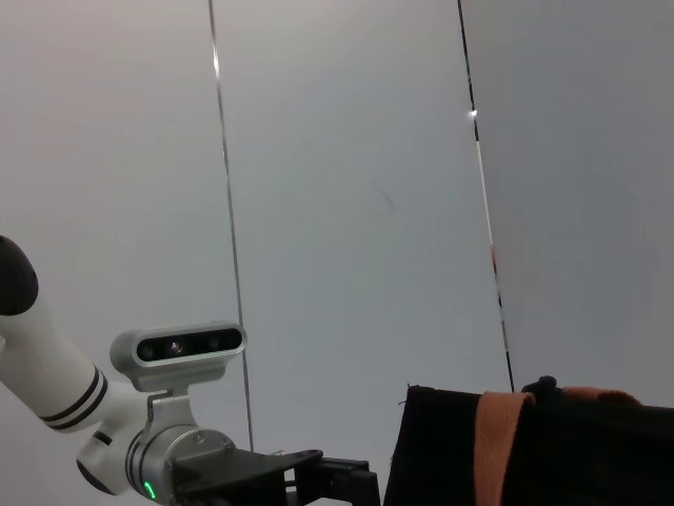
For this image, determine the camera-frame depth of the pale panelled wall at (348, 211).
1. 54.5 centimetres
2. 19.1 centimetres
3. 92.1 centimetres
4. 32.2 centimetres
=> 3. 92.1 centimetres
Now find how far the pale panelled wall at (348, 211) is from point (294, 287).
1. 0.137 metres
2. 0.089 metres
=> 1. 0.137 metres
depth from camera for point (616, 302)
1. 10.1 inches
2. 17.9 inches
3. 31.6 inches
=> 3. 31.6 inches
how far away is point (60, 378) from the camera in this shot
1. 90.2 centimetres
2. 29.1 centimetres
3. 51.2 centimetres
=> 3. 51.2 centimetres
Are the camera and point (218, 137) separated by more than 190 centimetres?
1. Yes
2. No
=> 2. No
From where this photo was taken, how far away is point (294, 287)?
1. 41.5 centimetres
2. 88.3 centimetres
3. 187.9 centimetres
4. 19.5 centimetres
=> 2. 88.3 centimetres
